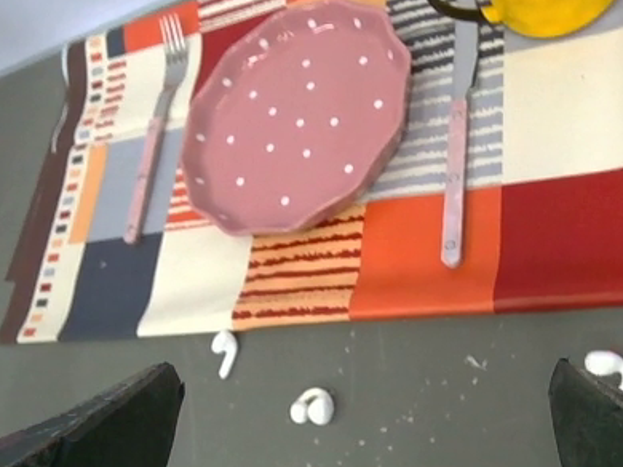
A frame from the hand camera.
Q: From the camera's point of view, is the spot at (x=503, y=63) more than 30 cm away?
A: yes
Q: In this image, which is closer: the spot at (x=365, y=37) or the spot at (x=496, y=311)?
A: The spot at (x=496, y=311) is closest.
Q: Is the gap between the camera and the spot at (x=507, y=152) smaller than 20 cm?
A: no
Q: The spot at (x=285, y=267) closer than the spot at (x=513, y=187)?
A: no
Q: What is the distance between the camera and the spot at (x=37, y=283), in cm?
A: About 58.0 cm.
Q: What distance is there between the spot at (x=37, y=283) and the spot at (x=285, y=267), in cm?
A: Estimated: 26.7 cm.
